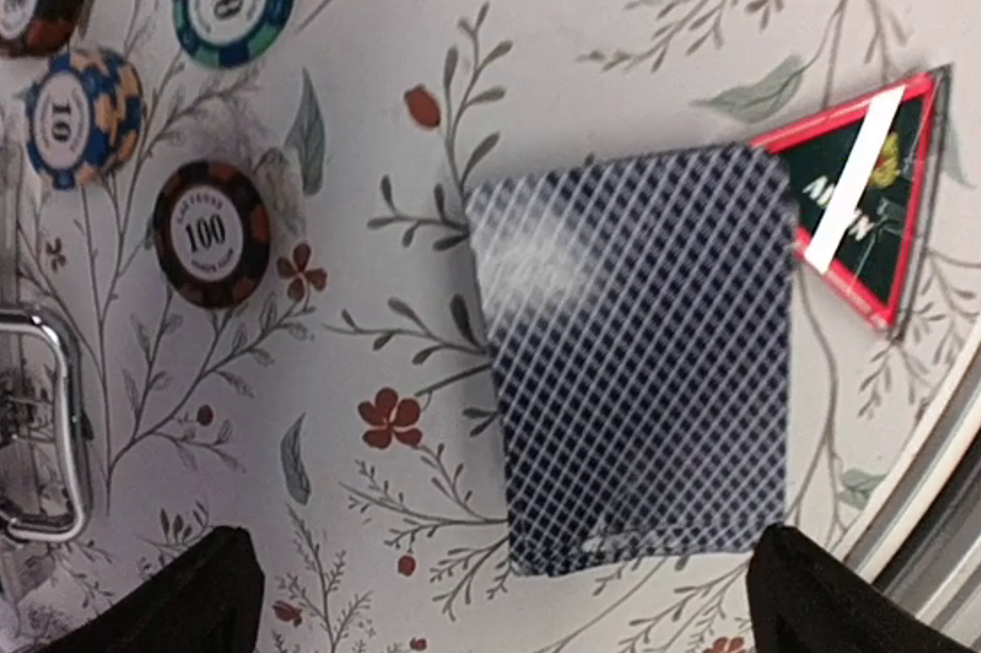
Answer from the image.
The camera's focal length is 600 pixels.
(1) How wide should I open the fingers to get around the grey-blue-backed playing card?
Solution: 6.0 cm
